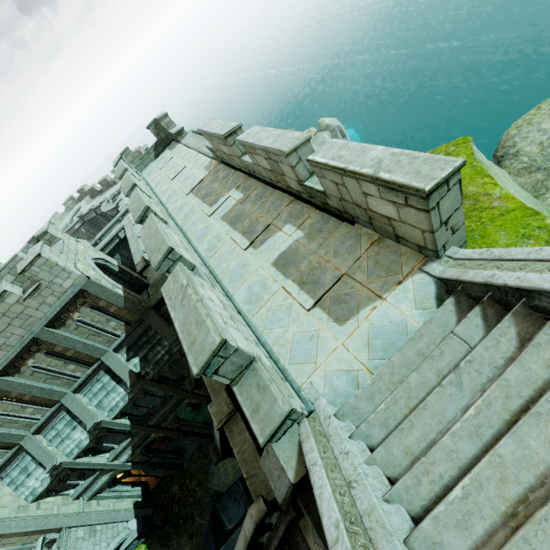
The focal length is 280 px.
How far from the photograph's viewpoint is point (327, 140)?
37.7 metres

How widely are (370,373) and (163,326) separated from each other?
13.9 meters

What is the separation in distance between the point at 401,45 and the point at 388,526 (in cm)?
9318

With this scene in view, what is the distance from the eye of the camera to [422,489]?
2172 millimetres

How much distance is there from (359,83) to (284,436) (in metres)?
77.6

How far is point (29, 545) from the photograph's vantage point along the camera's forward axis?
15711 millimetres

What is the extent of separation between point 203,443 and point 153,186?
1885 cm

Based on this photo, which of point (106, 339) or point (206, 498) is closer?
point (106, 339)

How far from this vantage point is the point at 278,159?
5656 millimetres

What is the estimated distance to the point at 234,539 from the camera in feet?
57.4

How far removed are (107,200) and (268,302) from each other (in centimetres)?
4049

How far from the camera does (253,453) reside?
8.06 metres

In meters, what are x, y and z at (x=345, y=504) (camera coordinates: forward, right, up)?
(2.38, 0.61, -1.99)

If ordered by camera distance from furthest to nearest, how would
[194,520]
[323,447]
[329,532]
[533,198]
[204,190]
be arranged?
[194,520] > [204,190] > [533,198] > [323,447] > [329,532]

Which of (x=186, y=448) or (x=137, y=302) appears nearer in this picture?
(x=137, y=302)

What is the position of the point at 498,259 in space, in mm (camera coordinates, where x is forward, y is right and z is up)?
(3129, 2547, 171)

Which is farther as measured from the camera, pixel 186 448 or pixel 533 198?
pixel 186 448

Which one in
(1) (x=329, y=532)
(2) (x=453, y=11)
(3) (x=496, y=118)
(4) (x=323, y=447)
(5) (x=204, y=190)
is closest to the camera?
(1) (x=329, y=532)

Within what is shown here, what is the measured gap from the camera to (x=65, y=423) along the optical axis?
15.8m

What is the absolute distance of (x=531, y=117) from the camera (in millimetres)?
9516

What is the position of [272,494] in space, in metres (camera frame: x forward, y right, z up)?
(7.23, -0.06, -5.77)

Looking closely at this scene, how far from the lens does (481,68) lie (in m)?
42.4

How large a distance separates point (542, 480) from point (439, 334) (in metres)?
1.68
